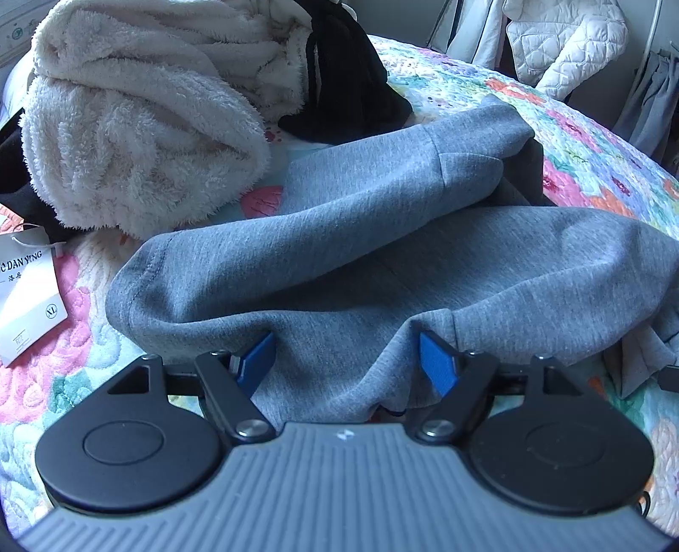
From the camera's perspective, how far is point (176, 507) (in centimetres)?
3.6

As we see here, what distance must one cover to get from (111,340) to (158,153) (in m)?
0.137

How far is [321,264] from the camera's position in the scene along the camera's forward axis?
0.159m

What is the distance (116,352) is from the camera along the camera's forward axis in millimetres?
164

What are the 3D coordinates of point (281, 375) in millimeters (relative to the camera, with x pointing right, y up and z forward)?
(-30, -54, 143)

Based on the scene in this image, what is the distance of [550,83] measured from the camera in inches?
29.91

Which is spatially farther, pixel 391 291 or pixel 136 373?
pixel 391 291

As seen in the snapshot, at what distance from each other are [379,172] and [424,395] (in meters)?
0.137

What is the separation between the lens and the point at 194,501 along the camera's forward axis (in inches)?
1.51

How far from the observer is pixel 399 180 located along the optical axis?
0.168 metres

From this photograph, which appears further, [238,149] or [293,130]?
[293,130]

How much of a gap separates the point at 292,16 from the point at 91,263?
0.343m

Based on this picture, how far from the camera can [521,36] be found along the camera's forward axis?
77.2cm

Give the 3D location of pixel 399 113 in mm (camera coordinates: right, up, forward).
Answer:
(72, 193, 372)

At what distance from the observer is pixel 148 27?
17.2cm

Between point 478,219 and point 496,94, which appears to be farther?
point 496,94

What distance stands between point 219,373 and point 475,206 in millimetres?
173

